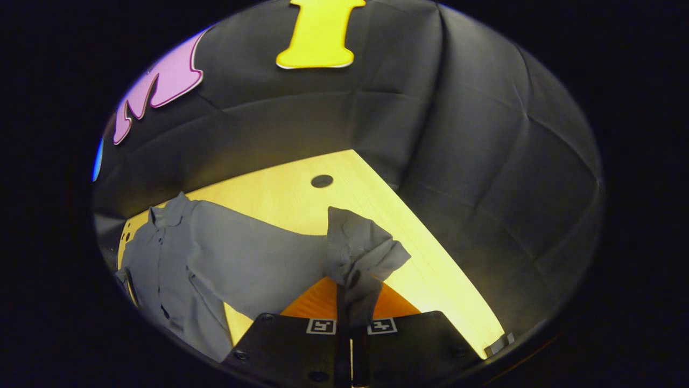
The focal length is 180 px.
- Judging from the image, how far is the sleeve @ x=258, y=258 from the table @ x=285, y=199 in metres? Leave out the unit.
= 0.156
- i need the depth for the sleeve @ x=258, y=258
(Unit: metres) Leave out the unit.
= 0.238
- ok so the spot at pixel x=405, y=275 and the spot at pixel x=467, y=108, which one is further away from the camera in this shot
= spot at pixel x=467, y=108
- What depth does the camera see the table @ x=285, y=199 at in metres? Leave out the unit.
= 0.351
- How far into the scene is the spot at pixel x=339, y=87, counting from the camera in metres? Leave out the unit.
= 0.332
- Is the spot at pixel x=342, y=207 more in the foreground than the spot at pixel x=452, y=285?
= No.
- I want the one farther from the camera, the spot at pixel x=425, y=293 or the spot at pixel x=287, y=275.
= spot at pixel x=287, y=275
